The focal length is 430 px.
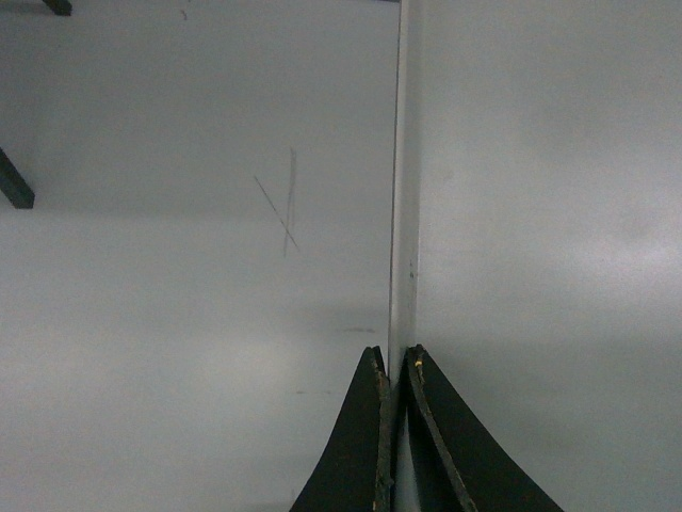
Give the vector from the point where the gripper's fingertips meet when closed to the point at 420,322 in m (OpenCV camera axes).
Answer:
(0.009, -0.008, 0.013)

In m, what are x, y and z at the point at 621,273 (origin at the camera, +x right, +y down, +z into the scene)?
(0.072, 0.002, 0.114)

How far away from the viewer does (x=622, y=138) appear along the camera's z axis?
0.119 m

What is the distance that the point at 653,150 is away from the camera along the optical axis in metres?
0.119

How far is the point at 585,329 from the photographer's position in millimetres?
111

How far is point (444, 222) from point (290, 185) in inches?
37.11

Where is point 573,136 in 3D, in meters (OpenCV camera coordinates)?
(0.061, -0.036, 0.118)

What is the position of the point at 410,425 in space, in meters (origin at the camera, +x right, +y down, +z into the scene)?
(0.012, 0.032, 0.087)

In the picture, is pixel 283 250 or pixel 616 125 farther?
pixel 283 250

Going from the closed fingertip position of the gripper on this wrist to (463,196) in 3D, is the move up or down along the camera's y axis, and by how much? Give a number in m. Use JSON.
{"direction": "up", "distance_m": 0.041}

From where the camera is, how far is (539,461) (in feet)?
0.353

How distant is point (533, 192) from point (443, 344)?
47 mm

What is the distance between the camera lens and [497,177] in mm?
115

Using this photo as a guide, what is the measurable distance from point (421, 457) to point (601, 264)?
7.3 cm

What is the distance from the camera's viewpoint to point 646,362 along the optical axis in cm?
11.1

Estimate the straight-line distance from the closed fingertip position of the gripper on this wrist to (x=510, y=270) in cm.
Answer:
4.0

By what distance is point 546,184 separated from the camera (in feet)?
0.378

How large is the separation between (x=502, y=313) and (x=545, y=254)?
0.020m

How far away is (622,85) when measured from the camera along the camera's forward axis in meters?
0.120

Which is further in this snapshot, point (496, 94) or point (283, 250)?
point (283, 250)

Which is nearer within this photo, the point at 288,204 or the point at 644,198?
the point at 644,198

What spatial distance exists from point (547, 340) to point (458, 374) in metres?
0.024

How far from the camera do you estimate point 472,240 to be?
0.112 m

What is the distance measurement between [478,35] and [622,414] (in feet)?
0.353

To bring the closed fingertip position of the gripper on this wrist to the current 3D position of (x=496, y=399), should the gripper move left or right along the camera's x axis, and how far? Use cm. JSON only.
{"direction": "right", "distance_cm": 2.7}
